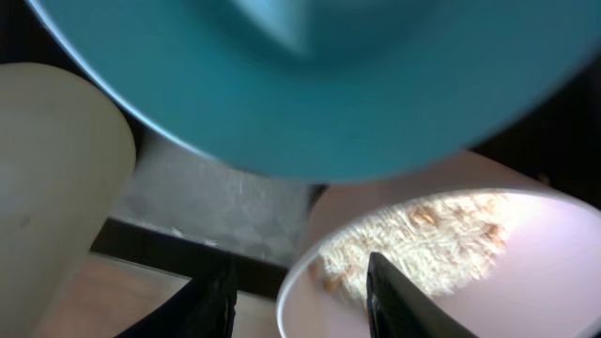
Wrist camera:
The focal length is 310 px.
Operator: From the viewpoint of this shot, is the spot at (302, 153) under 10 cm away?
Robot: Yes.
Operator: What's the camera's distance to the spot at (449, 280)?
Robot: 15.3 cm.
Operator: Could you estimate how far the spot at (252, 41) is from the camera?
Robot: 10.1 cm.
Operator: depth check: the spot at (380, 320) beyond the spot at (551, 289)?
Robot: No.
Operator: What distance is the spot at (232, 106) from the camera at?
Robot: 8.5 cm.
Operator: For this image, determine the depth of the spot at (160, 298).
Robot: 18.9 cm.
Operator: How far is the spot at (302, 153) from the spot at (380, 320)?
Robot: 5.2 cm.
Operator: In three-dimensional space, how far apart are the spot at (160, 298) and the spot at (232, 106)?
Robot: 15.8 cm.
